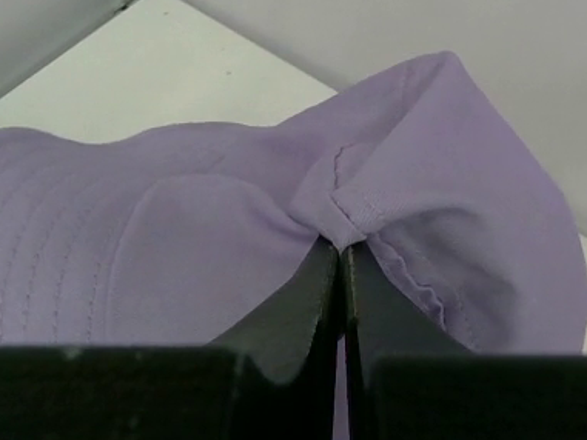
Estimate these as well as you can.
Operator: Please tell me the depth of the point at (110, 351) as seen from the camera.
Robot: 3.7cm
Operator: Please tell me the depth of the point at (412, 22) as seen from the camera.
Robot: 56.1cm
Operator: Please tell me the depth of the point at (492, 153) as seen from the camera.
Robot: 16.5cm
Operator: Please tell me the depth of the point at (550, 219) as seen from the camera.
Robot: 16.5cm
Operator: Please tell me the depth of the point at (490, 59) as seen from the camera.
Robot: 53.2cm
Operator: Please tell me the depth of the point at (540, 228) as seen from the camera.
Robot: 16.4cm
